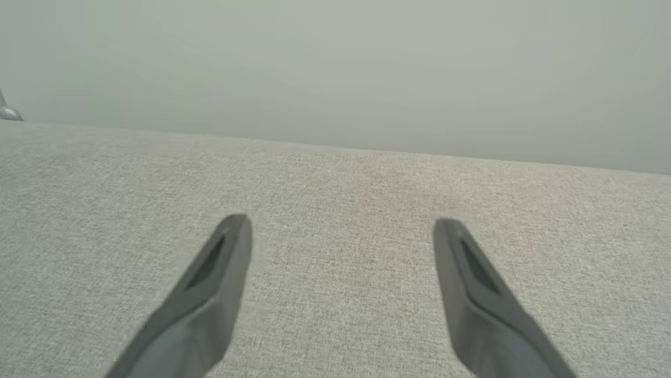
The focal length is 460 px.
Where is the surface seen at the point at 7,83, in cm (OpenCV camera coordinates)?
(-56.8, -18.2, 77.4)

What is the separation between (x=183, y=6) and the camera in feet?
2.054

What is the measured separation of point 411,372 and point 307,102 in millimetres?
487

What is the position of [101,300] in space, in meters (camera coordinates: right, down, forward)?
(-0.146, 0.070, 0.283)

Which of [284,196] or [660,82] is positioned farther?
[660,82]

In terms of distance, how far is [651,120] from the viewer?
1.940 ft

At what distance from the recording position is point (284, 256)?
0.320m

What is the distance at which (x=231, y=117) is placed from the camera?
71.7 centimetres

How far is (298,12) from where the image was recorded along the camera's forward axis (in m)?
0.600

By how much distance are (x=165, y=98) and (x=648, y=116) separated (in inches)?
26.88

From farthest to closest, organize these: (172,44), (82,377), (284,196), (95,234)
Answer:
(172,44)
(284,196)
(95,234)
(82,377)

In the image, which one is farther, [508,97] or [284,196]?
[508,97]

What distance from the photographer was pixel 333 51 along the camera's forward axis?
62.1 centimetres

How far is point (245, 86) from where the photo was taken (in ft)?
2.231

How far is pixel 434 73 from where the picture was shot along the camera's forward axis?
611 millimetres

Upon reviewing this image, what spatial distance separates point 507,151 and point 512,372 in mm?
628

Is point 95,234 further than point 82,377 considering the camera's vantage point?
Yes

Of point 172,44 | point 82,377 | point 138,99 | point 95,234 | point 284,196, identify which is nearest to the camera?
point 82,377

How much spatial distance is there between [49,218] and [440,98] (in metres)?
0.483

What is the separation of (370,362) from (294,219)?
135 mm

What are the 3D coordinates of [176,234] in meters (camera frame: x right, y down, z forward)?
(-0.116, 0.034, 0.336)

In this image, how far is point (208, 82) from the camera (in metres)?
0.687

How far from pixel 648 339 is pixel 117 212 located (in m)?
0.372
